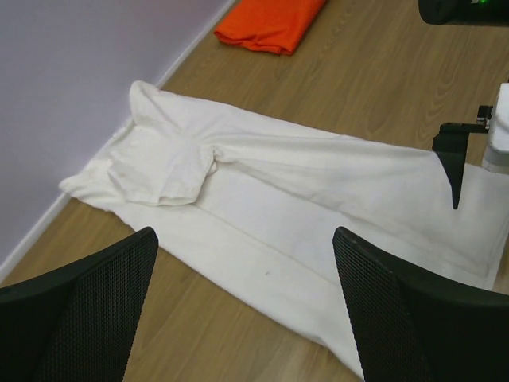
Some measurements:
Prompt: fingertips—the white cloth at 244,192 distance?
Response: approx. 0.323 m

